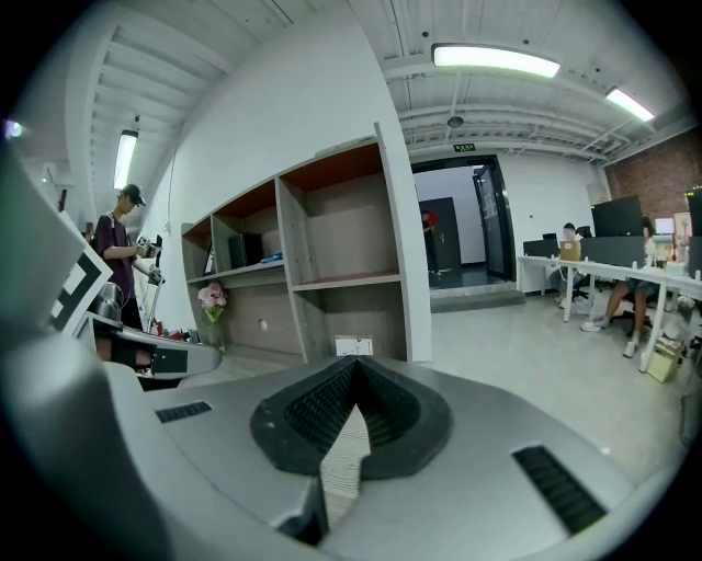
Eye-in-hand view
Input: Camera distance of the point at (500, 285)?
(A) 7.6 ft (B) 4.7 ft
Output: A
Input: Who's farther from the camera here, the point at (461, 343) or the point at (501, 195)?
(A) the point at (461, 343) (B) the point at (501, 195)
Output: B
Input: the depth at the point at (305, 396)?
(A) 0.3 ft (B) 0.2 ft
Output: B
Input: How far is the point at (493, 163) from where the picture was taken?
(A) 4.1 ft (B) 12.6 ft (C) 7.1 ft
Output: C
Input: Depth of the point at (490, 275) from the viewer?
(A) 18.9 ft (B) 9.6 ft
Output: B
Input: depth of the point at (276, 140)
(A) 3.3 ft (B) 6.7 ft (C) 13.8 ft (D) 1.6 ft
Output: D
